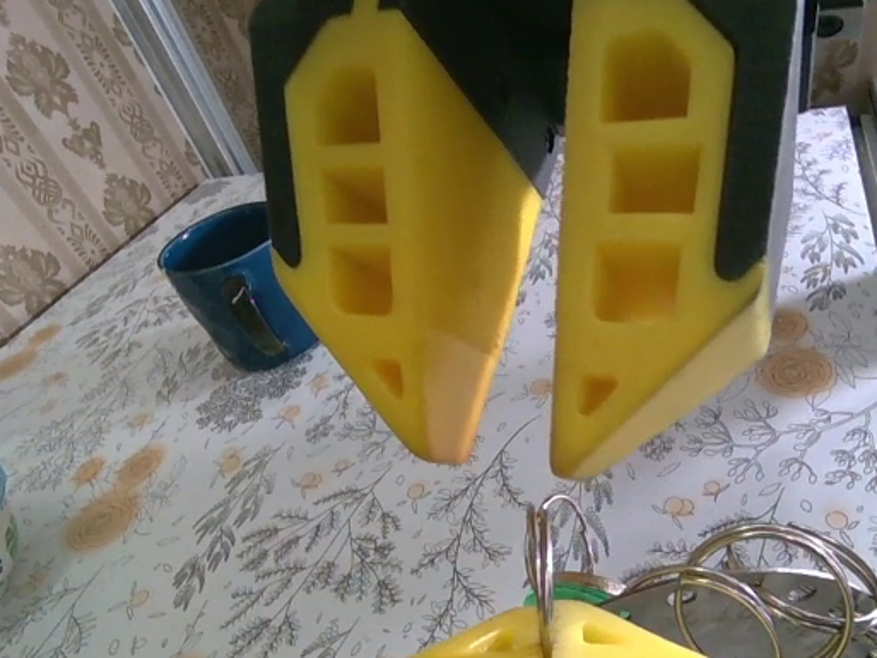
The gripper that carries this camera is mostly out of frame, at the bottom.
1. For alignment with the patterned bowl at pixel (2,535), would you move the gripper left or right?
left
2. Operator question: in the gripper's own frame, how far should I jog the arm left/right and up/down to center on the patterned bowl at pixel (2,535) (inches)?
10.8 to the left, 5.4 down
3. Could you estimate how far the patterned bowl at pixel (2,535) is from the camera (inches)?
13.2
